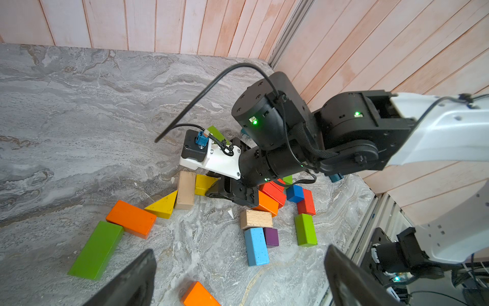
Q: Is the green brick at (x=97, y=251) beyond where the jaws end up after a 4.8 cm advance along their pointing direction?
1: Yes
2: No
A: 1
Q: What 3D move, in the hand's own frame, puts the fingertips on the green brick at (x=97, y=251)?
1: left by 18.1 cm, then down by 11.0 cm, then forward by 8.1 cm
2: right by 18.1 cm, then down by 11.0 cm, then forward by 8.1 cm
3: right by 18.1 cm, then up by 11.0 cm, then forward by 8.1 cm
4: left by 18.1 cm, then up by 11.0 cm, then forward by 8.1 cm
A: 1
